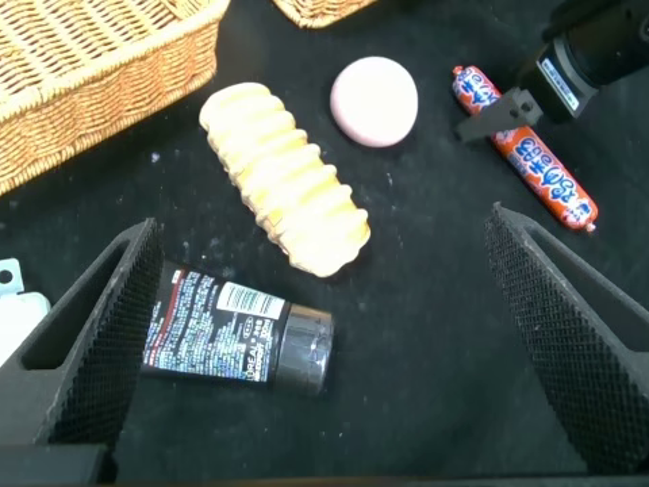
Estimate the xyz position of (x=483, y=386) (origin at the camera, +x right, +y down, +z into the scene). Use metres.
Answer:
(0.109, 0.099, 0.312)

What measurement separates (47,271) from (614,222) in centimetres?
45.7

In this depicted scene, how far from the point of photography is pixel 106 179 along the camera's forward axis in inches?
10.82

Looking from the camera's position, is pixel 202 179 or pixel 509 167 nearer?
pixel 202 179

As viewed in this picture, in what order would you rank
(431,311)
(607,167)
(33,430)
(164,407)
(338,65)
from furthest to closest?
(607,167)
(338,65)
(431,311)
(164,407)
(33,430)

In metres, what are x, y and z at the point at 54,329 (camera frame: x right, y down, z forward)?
(-0.049, 0.016, 0.075)

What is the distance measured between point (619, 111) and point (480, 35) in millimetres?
167

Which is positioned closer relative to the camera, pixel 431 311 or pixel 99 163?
pixel 99 163

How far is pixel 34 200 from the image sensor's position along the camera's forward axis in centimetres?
25.5

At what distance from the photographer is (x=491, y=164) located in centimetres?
38.9

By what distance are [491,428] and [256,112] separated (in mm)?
264

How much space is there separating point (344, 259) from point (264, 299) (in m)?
0.064

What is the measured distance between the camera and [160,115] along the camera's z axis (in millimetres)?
303

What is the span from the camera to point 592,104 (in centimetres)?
46.4

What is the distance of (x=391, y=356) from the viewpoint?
0.977 ft

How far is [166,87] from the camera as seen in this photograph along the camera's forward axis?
0.957 ft

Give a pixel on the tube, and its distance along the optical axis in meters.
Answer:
[235, 344], 0.231 meters

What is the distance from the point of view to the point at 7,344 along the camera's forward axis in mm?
215
